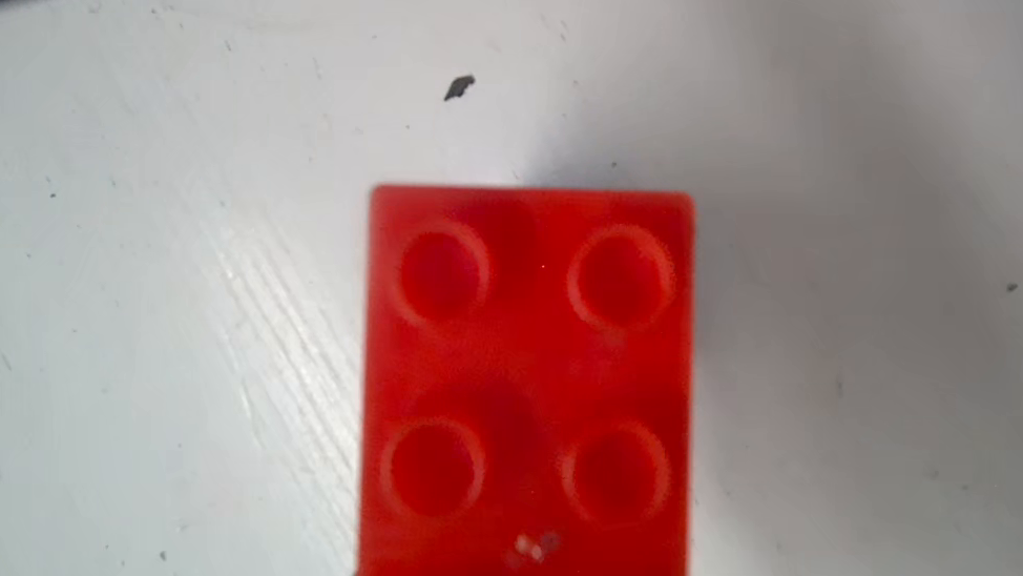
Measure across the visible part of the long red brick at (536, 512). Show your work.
Actual size ≈ 3.1 cm
Opposite edges: (360, 511), (688, 514)
Apparent size = √((688 - 360)² + (514 - 511)²) = 328 px
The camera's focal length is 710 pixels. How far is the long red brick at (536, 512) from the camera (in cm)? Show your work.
Distance = focal length × actual size / apparent size = 710 × 3.1 / 328 = 6.7 cm
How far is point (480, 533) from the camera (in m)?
0.066
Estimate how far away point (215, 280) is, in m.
0.180
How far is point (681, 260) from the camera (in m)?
0.068
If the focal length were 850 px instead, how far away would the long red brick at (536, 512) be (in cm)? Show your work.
Distance = focal length × actual size / apparent size = 850 × 3.1 / 328 = 8.0 cm
